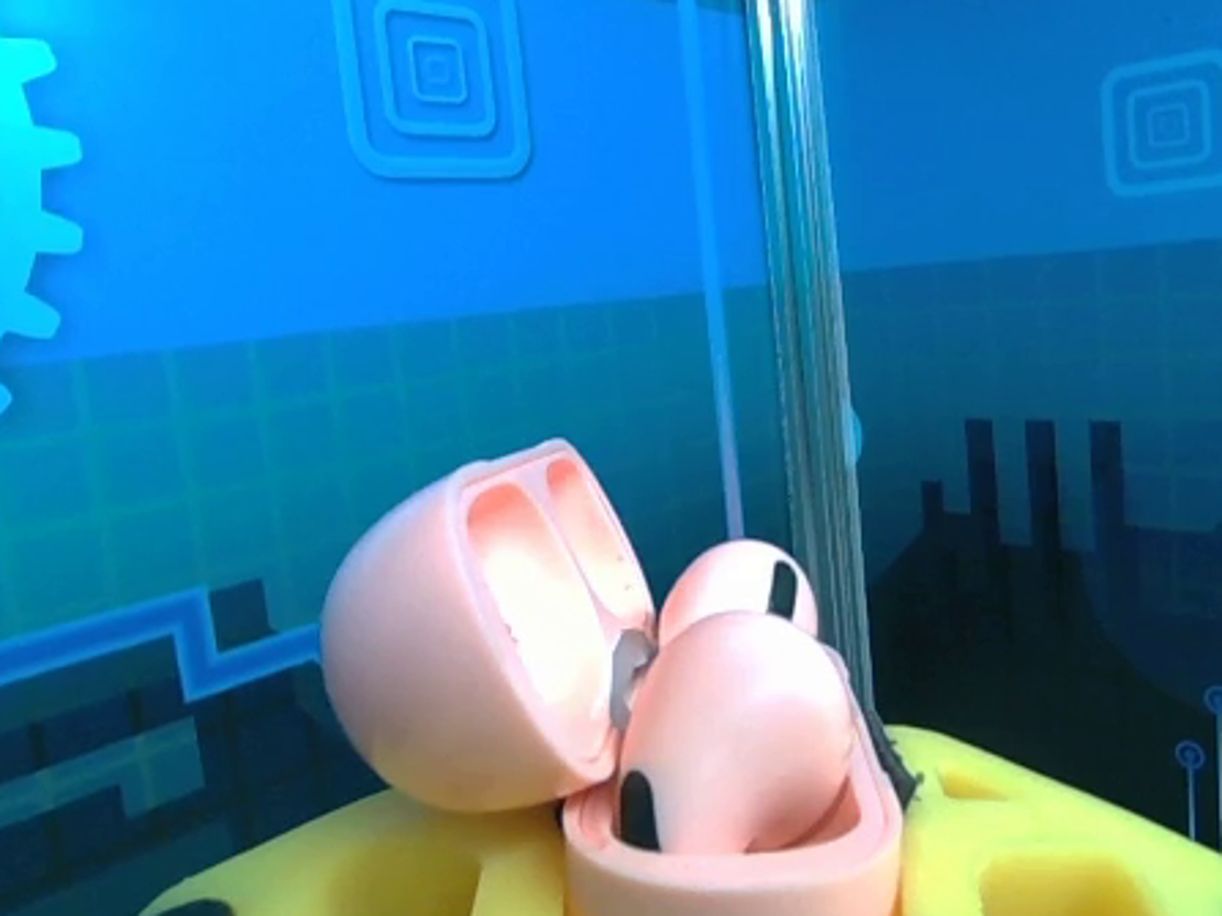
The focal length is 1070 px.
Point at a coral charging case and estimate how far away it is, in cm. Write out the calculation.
Location: (479, 611)
Edges: (436, 484), (543, 803)
Size in pixels = sqrt((543 - 436)^2 + (803 - 484)^2) = 336 px
Real size: about 2.2 cm
Depth = focal length * real size / size in pixels = 1070 * 2.2 / 336 = 7.0 cm
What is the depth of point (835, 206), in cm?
76.3
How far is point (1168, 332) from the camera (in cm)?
62.5
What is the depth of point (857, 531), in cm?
78.3
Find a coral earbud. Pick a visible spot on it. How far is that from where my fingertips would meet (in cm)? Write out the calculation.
Where the fingertips would meet: pixel (733, 794), depth: about 9.3 cm
Coral earbud: pixel (739, 725), depth: about 6.7 cm
Ahead = object depth - fingertip depth = 6.7 - 9.3 = -2.6 cm
Right of the fingertips: about 0.0 cm
Down from the fingertips: about -1.4 cm
Straight-line distance = sqrt(ahead^2 + right^2 + down^2) = sqrt((-2.6)^2 + 0.0^2 + (-1.4)^2) = 3.0 cm
